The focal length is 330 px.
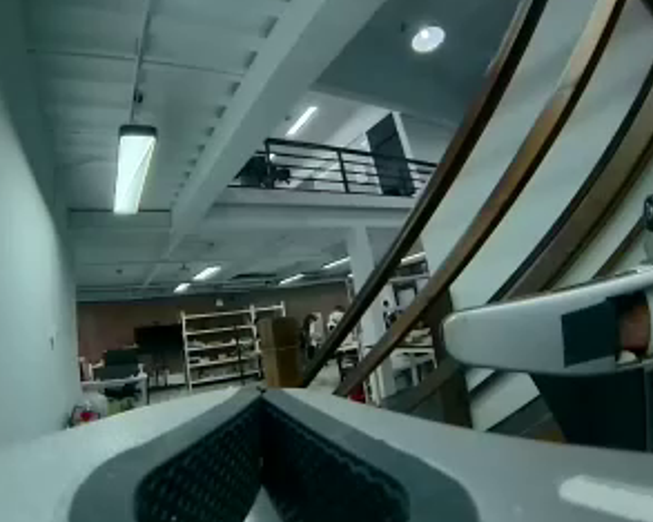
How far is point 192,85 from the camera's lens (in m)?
1.541

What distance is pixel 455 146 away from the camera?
2.963 ft

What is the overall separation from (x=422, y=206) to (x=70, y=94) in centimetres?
178.5

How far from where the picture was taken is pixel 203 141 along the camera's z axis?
82.55 inches

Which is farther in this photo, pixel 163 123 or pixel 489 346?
pixel 163 123

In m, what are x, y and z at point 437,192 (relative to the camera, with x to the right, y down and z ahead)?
(0.327, -0.193, 0.969)

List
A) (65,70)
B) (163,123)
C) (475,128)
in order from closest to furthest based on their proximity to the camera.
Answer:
(475,128) < (65,70) < (163,123)

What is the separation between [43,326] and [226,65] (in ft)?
6.176

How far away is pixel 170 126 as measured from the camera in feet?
5.983

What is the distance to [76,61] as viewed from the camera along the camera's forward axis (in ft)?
3.677

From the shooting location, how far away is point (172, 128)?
1855mm

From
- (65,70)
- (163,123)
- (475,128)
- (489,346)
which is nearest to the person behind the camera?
(489,346)

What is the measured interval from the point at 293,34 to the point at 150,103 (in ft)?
3.071

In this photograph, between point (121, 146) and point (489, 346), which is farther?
point (121, 146)

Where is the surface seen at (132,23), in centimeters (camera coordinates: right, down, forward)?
(-77.2, -99.5, 104.1)

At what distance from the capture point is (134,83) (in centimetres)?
137.6

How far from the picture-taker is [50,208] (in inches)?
71.02

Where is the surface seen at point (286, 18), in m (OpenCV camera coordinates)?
(-0.134, -1.025, 1.213)

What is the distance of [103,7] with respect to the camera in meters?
0.917

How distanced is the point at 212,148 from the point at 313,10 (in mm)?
1215

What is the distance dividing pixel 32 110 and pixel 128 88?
1.703 ft

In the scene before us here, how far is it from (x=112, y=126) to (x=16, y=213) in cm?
84.9
